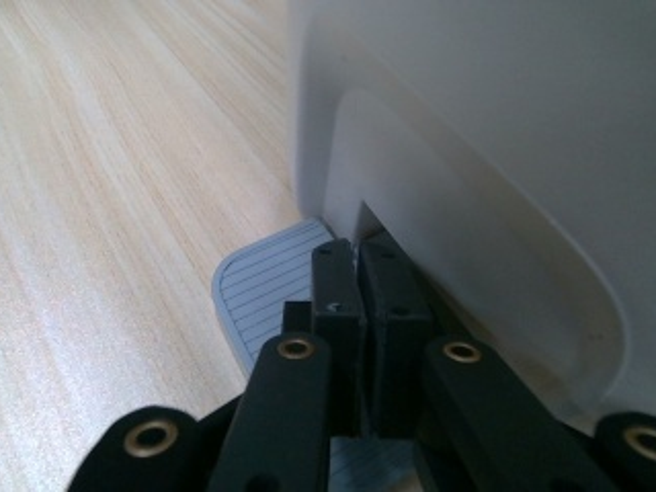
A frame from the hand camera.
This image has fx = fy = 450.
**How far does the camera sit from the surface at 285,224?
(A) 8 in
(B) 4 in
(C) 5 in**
(C)

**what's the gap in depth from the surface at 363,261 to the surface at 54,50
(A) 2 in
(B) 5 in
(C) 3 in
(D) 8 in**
(C)

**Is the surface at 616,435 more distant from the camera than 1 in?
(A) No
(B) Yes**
(B)

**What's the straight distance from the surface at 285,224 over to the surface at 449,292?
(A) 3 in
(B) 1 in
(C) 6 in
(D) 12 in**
(A)

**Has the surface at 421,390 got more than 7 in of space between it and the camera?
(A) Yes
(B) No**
(B)

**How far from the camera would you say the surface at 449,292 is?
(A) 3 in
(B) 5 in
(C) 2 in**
(A)

